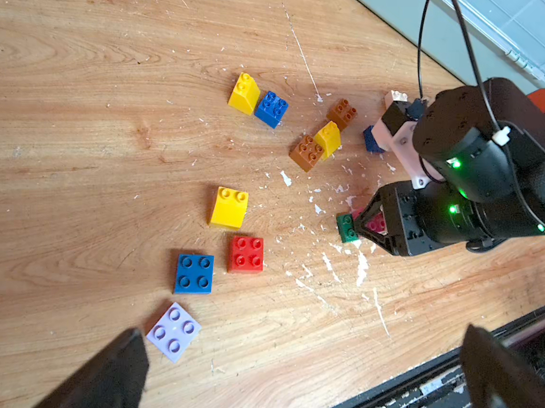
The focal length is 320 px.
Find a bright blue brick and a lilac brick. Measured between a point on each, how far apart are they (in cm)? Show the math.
Bright blue brick: at (196, 266), depth ≈ 29.5 cm
Lilac brick: at (177, 328), depth ≈ 27.0 cm
Difference in the image plane ≈ 4.2 cm
Depth difference = 29.5 - 27.0 = 2.5 cm
Distance = sqrt(difference in the image plane^2 + depth difference^2) = sqrt(4.2^2 + 2.5^2) = 4.9 cm
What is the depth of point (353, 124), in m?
0.481
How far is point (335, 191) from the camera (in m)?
0.419
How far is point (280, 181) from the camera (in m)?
0.391
